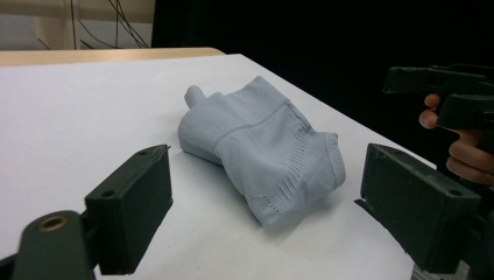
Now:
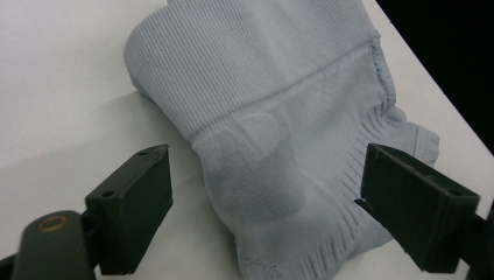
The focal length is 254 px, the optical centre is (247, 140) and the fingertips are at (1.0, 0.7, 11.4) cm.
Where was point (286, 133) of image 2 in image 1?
[255, 142]
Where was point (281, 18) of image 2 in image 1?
[241, 103]
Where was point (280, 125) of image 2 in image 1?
[251, 138]
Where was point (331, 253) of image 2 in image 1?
[290, 185]
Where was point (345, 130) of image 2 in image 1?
[287, 142]
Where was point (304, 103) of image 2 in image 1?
[262, 133]
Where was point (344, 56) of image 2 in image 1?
[275, 111]
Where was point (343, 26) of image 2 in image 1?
[270, 100]
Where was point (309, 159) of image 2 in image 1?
[272, 155]
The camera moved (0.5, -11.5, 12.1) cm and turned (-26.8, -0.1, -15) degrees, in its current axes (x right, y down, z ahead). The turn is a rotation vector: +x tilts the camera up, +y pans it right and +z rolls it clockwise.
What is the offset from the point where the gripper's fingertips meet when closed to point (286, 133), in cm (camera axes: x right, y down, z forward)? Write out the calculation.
In image 1: (255, 142)
Lens distortion: small
Without the rotation = (255, 142) rotated by (26.8, 0.1, 15) degrees = (272, 18)
Parallax in y = 18 - 133 = -115 px
Pixels from centre = 18 - 140 = -122 px
Depth = (focal length · move down - pixels from centre · move ahead) / parallax = (254 · (-11.5) - (-122) · 12.1) / (-115) = (-2921 - (-1476.2)) / (-115) = -1444.8 / (-115) = 12.6 cm
Right of the camera = (x - centre x) · depth / focal length = (286 - 247) · 12.6 / 254 = 1.9 cm
Down from the camera = (y - centre y) · depth / focal length = (133 - 140) · 12.6 / 254 = -0.3 cm
Offset = (right, down, depth) - fingertips = (1.9, -0.3, 12.6) - (1.0, 0.7, 11.4) = (0.9, -1.0, 1.2) cm
Between the fingers? maybe
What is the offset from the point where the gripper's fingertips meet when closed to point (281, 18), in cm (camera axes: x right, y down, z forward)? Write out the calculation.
In image 1: (241, 103)
Lens distortion: small
Without the rotation = (241, 103) rotated by (26.8, 0.1, 15) degrees = (270, -37)
Parallax in y = -37 - 18 = -55 px
Pixels from centre = -37 - 140 = -177 px
Depth = (focal length · move down - pixels from centre · move ahead) / parallax = (254 · (-11.5) - (-177) · 12.1) / (-55) = (-2921 - (-2141.7)) / (-55) = -779.3 / (-55) = 14.2 cm
Right of the camera = (x - centre x) · depth / focal length = (281 - 247) · 14.2 / 254 = 1.9 cm
Down from the camera = (y - centre y) · depth / focal length = (18 - 140) · 14.2 / 254 = -6.8 cm
Offset = (right, down, depth) - fingertips = (1.9, -6.8, 14.2) - (1.0, 0.7, 11.4) = (0.9, -7.5, 2.8) cm
Between the fingers? no
